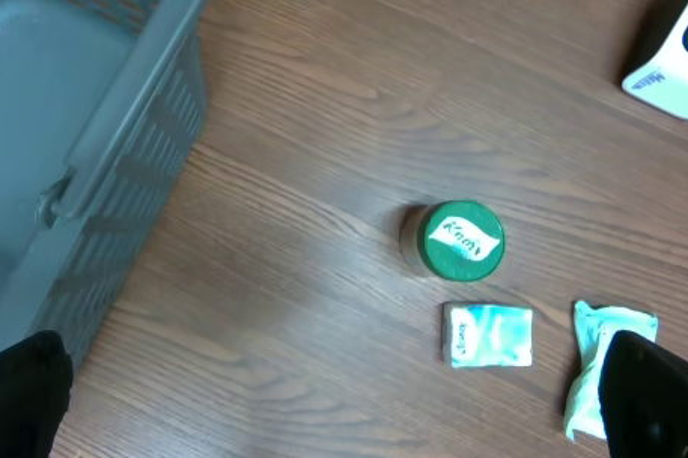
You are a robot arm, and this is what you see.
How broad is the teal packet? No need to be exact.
~0.05m
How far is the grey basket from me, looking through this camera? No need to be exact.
~0.44m
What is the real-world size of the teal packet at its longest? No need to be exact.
~0.08m
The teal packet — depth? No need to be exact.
~0.44m
